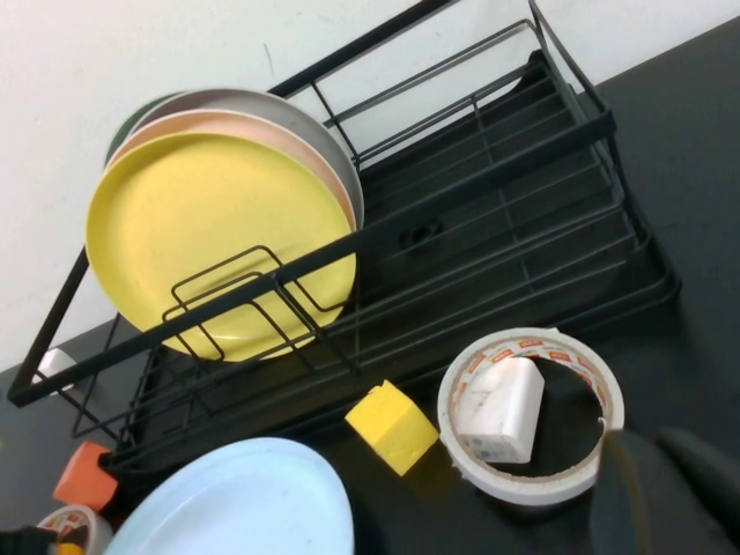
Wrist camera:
Query: Given the plate @ 191,199 and the yellow cube @ 386,416, return the one closer to the camera. Return JSON.
Result: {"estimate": "yellow cube"}
Query: What's the range from the camera to the tape roll @ 523,341 in centimetres? Return JSON.
Result: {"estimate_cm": 40.0}
Query: For a two-finger grasp, how wide is the yellow cube @ 386,416 in centimetres? Return JSON.
Result: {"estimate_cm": 4.9}
